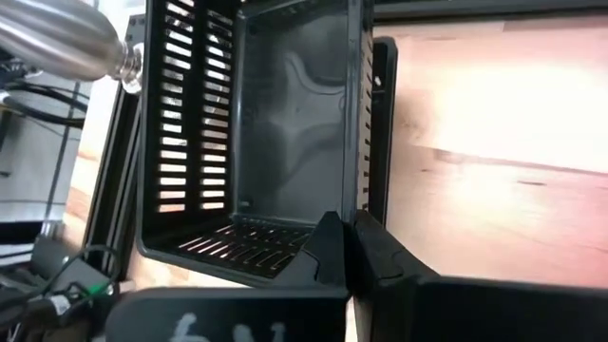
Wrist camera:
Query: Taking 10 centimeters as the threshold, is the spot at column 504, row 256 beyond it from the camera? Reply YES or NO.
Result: YES
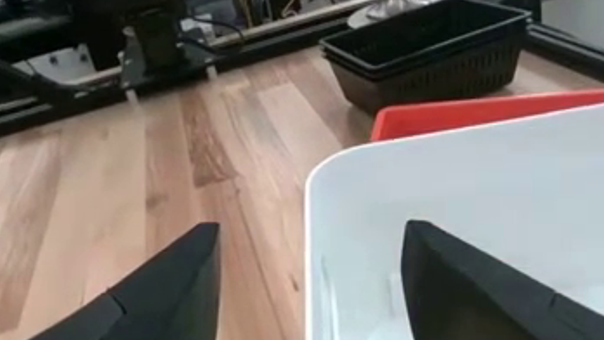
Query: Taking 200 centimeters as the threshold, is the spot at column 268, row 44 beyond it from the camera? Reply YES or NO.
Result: NO
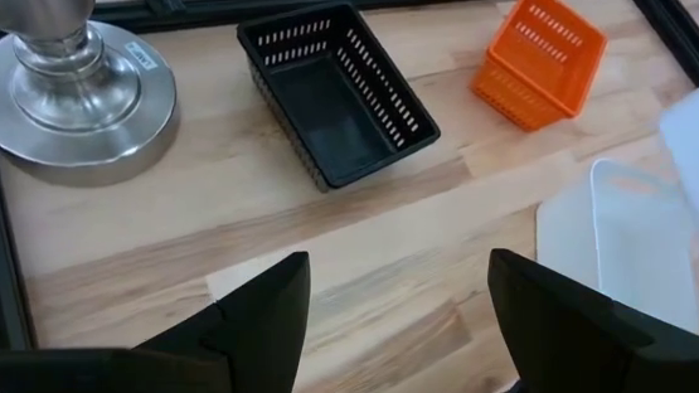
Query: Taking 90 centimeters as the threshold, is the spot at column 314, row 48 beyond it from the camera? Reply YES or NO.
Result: NO
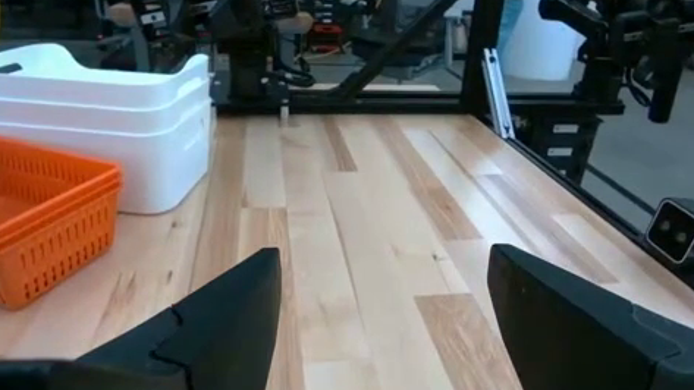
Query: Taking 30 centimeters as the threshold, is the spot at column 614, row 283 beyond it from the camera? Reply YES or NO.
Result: YES
